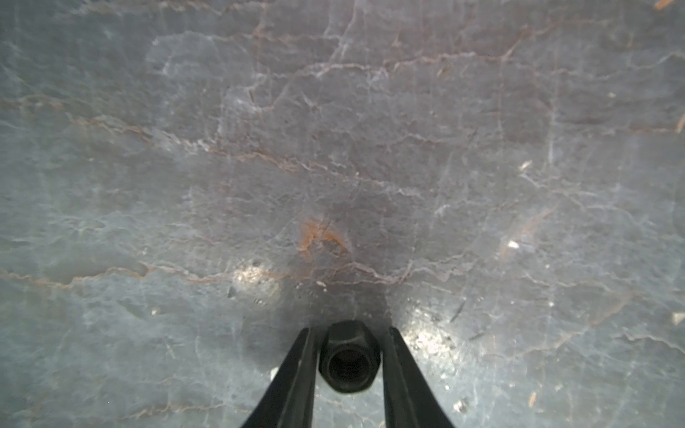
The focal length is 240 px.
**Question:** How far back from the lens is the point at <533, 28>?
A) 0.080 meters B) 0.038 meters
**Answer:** A

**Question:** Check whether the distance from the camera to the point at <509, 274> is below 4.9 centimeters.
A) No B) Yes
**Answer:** A

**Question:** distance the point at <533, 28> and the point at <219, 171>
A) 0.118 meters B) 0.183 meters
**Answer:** A

